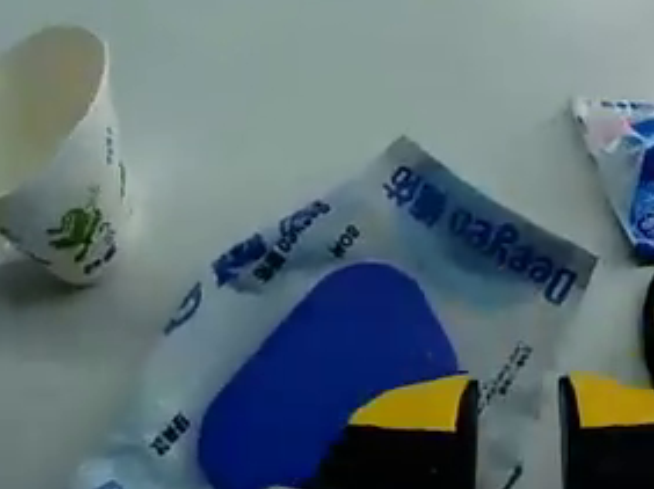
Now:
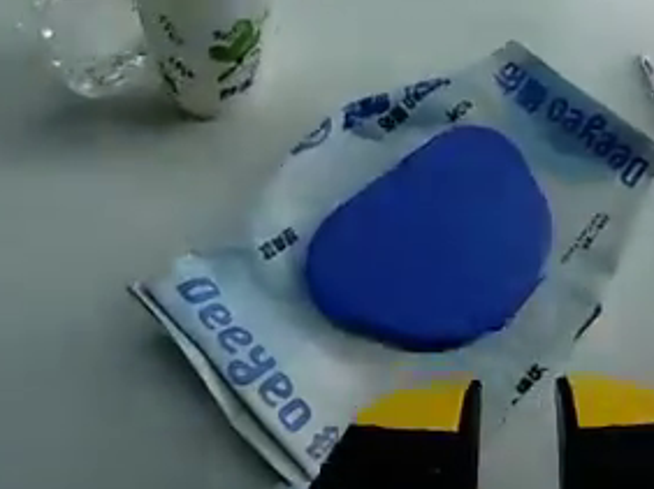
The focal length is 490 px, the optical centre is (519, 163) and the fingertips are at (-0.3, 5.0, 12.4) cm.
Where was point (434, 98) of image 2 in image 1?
[313, 232]
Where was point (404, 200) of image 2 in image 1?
[293, 361]
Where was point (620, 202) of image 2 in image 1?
[544, 326]
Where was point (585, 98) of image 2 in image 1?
[492, 206]
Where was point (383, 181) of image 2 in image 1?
[269, 344]
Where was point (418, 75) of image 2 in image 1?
[299, 194]
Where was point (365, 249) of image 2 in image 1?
[258, 424]
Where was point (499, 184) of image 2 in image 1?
[396, 325]
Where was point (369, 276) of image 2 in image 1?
[266, 453]
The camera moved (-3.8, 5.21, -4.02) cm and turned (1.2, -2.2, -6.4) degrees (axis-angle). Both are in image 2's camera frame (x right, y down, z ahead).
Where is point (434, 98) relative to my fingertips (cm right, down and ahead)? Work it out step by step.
Same point in image 1: (313, 232)
Lens distortion: noticeable, but triangulation still works here
Corrected for the turn = (313, 232) rotated by (-1.2, 2.2, 6.4) degrees = (327, 219)
Shift in y = 219 - 98 = 121 px
Pixels from centre = 219 - 163 = 56 px
Depth = (focal length * move down - pixels from centre * move ahead) / shift = (490 * 5.21 - 56 * (-4.02)) / 121 = (2552.9 - (-225.12)) / 121 = 2778.02 / 121 = 23.0 cm
Right of the camera = (x - centre x) * depth / focal length = (434 - 519) * 23.0 / 490 = -4.0 cm
Down from the camera = (y - centre y) * depth / focal length = (98 - 163) * 23.0 / 490 = -3.1 cm
From the fingertips = (right, down, depth) - fingertips = (-4.0, -3.1, 23.0) - (-0.3, 5.0, 12.4) = (-3.7, -8.1, 10.6) cm
Between the fingers? no
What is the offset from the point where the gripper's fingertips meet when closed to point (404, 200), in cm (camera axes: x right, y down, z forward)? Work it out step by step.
Same point in image 1: (293, 361)
Lens distortion: too large to triangulate
Depth: about 18.7 cm
Right of the camera = (x - centre x) * depth / focal length = (404 - 519) * 18.7 / 490 = -4.4 cm
Down from the camera = (y - centre y) * depth / focal length = (200 - 163) * 18.7 / 490 = 1.4 cm
From the fingertips = (right, down, depth) - fingertips = (-4.4, 1.4, 18.7) - (-0.3, 5.0, 12.4) = (-4.1, -3.6, 6.3) cm
Between the fingers? no
